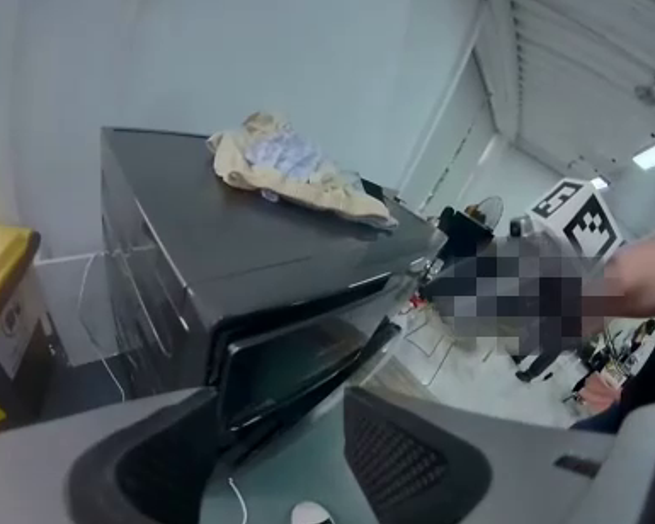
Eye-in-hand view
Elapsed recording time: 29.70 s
Prompt: Quick one: depth of the panel near 303,354? In inches, please. No need to be exact.
Response: 8

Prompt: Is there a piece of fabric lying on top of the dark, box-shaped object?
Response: Yes

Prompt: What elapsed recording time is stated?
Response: 29.70 s

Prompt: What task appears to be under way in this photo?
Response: Possibly handling a cloth on a dark appliance

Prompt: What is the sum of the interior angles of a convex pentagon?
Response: The interior angles of a convex pentagon sum to 540 degrees.

Prompt: Which sits further from the lens, the point at 364,235 or the point at 463,58?
Response: point at 463,58

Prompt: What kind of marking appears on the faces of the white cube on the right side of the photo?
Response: Black, blocky square patterns resembling fiducial markers

